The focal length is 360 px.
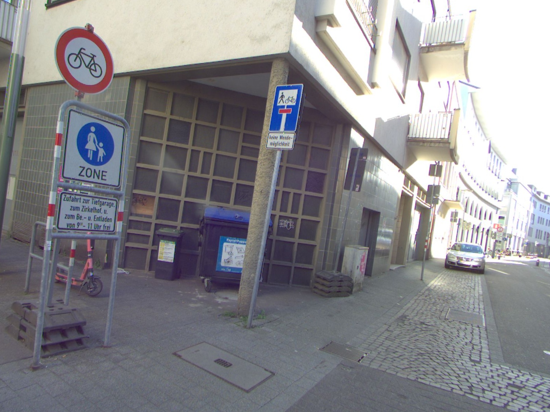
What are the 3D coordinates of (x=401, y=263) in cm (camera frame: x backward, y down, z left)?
(-1619, 241, -547)

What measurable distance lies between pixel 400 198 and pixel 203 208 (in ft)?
29.5

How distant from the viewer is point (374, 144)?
973 centimetres

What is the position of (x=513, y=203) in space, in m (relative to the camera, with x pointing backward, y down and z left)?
(-78.97, -0.45, -49.08)

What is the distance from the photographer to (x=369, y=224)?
1135cm

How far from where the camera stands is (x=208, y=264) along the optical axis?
6.16 meters

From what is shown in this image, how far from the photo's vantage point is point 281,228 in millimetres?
7824

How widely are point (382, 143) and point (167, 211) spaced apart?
19.7 feet

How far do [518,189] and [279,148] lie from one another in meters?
91.9

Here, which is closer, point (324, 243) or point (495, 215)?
point (324, 243)

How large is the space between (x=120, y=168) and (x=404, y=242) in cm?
1476

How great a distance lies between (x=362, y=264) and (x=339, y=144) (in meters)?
2.67

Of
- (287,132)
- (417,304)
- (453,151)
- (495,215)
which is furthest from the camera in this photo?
(495,215)

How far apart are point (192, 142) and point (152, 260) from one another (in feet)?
7.87

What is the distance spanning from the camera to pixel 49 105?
8079mm

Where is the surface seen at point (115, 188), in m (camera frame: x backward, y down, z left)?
(-3.35, -0.16, 1.52)

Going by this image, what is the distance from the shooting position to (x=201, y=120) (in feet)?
23.8

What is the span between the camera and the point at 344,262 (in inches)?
325

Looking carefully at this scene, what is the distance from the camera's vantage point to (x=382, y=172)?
35.5 ft

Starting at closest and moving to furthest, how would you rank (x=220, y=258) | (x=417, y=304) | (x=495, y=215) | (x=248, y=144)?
(x=220, y=258) → (x=248, y=144) → (x=417, y=304) → (x=495, y=215)

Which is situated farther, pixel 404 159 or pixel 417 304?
pixel 404 159

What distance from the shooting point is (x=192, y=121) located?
7.15m

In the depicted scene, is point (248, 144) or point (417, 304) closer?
point (248, 144)
